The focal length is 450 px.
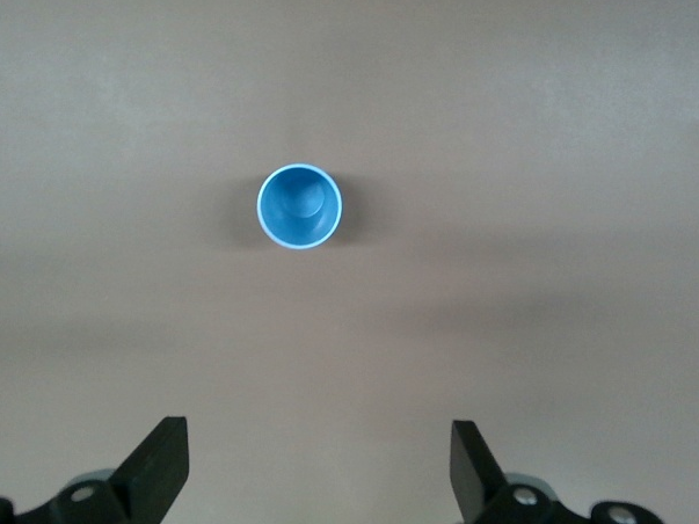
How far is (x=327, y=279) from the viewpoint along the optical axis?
545 millimetres

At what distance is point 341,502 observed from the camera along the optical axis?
62.1 cm

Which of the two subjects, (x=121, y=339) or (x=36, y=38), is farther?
(x=121, y=339)

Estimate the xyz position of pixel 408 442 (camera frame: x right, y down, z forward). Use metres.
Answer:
(0.080, 0.244, 0.603)

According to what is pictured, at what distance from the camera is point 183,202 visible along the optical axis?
0.515m

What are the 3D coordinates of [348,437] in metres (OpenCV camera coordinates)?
(-0.001, 0.235, 0.597)

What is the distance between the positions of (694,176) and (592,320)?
0.687 feet

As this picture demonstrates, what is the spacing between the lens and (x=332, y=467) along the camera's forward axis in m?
0.607

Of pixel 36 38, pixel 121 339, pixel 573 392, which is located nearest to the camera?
pixel 36 38

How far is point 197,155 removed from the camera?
0.504 metres

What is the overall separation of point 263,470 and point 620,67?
0.663m

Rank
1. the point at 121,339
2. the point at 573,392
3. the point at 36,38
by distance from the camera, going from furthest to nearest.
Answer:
the point at 573,392 → the point at 121,339 → the point at 36,38

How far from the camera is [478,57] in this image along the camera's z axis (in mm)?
492

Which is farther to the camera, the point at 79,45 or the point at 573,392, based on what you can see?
the point at 573,392

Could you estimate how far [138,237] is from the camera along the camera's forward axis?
0.522 m

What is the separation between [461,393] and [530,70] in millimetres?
402

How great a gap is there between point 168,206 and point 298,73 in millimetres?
209

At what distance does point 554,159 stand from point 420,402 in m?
0.346

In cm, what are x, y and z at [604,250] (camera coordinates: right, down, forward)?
(31.7, -1.4, 55.1)

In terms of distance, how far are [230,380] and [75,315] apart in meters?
0.201

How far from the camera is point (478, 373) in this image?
22.95 inches

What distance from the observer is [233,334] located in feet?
1.821

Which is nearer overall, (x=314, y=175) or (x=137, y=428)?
(x=314, y=175)
